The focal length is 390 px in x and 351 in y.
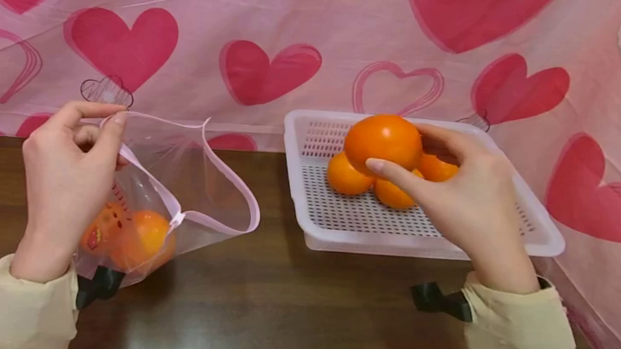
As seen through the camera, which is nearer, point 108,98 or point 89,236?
point 89,236

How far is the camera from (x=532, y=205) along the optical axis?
2.070 feet

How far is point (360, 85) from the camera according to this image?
64.3 cm

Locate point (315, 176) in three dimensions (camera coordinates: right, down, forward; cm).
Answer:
(0.8, 0.3, 69.8)

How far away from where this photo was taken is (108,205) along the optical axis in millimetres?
399

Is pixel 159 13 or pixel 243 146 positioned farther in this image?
pixel 243 146

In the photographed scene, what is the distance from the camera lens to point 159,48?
518 mm

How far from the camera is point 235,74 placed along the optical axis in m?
0.56

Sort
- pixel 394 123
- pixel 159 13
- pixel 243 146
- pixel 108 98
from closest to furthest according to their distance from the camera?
pixel 394 123
pixel 159 13
pixel 108 98
pixel 243 146

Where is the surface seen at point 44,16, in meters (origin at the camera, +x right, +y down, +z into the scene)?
(-0.340, -0.225, 0.433)

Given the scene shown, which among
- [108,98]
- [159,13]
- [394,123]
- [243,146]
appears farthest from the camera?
[243,146]

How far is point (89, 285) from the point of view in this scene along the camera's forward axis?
1.037 feet

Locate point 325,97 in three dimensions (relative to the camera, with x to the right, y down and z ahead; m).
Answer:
(0.024, -0.140, 0.649)

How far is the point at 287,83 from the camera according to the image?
60.6 centimetres

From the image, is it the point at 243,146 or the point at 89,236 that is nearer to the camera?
the point at 89,236

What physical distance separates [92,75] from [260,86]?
0.26 m

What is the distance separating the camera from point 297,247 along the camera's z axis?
1.995 ft

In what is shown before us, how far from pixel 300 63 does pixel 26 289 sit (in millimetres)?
464

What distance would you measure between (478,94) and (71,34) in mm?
644

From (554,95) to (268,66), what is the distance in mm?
430

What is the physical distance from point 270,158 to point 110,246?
1.216 ft

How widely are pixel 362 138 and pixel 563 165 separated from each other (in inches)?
14.48

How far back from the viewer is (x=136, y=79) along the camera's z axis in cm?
54.8
